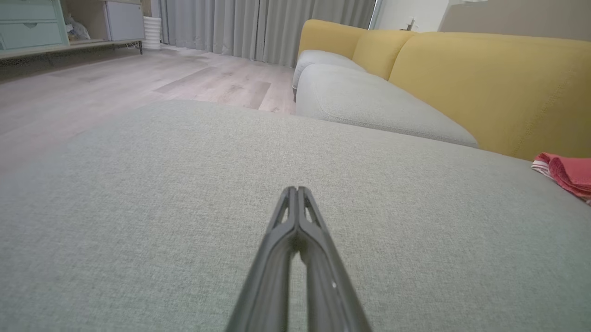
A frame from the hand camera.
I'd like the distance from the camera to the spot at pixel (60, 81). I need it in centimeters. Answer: 138.7 cm
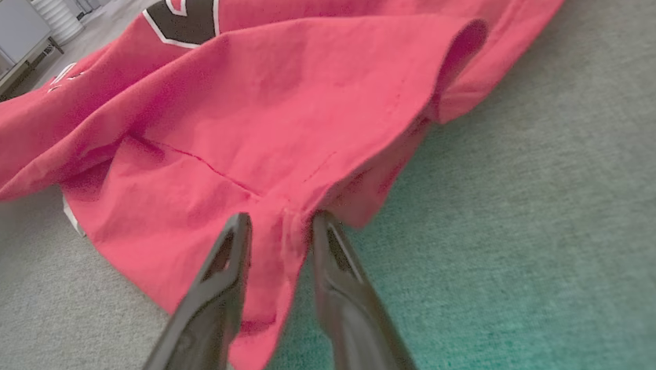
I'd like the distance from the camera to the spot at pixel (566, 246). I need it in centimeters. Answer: 11.4 cm
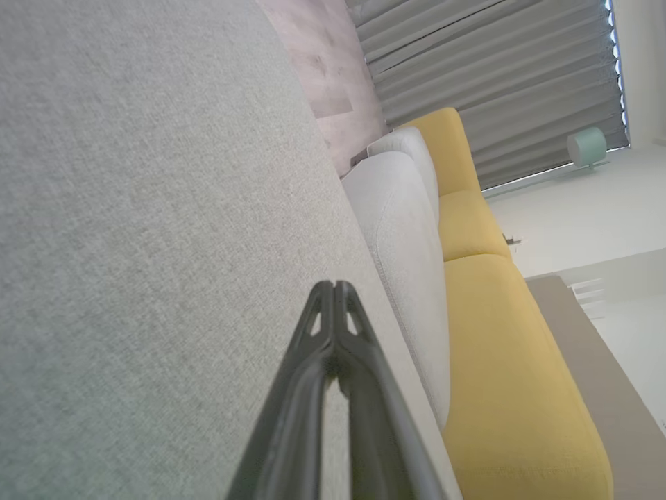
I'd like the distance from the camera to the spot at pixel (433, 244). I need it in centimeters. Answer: 119.0 cm
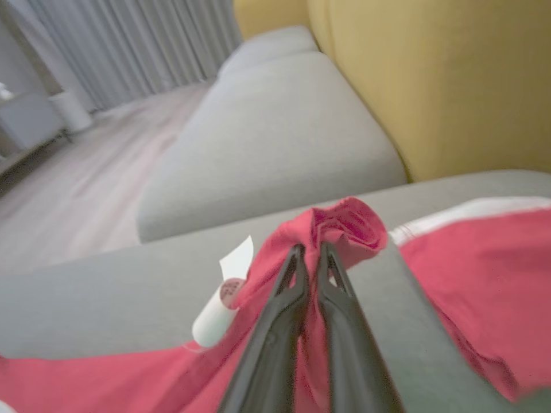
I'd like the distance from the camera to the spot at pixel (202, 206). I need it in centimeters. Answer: 55.0 cm
